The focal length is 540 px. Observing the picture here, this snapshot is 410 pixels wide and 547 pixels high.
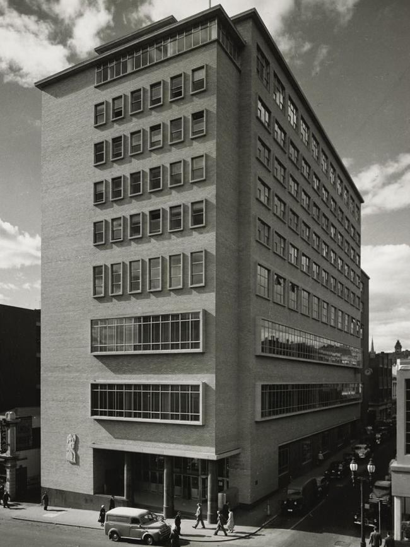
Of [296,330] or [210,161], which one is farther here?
[296,330]

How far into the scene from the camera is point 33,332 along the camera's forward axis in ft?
233

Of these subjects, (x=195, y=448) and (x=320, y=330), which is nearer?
(x=195, y=448)

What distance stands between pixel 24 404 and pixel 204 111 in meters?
44.7

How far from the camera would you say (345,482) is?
1935 inches

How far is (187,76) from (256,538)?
32.9 meters

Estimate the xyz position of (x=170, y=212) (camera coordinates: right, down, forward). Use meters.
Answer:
(-2.63, -4.64, 41.34)

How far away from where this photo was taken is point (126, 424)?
41281 millimetres

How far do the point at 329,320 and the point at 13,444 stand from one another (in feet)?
132

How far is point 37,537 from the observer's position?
33.7m

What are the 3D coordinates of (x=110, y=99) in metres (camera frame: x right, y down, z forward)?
(-7.89, -14.57, 45.19)

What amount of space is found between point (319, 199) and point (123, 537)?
4465 centimetres

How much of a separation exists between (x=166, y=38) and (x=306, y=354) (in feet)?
110

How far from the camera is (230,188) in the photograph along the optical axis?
42.4 metres

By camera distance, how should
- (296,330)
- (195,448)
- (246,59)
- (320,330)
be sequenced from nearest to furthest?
(195,448)
(246,59)
(296,330)
(320,330)

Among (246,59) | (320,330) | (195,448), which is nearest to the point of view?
(195,448)

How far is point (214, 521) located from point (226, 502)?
160 cm

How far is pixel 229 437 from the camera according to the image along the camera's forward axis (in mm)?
39594

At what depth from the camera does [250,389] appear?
41.4 metres

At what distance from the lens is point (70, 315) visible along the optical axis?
150ft

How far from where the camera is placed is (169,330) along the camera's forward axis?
131ft

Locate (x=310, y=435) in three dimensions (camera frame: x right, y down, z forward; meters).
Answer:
(11.08, 17.00, 56.62)
